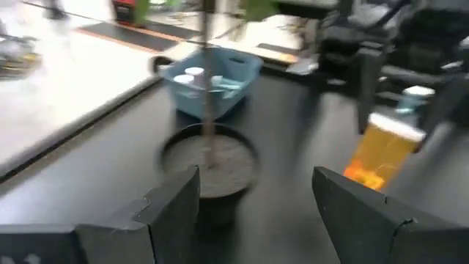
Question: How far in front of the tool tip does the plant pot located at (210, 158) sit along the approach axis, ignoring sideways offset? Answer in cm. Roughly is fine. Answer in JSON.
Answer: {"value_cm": 15}

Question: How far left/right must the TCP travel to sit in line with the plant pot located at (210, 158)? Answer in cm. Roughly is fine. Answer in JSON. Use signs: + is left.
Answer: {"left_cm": 4}

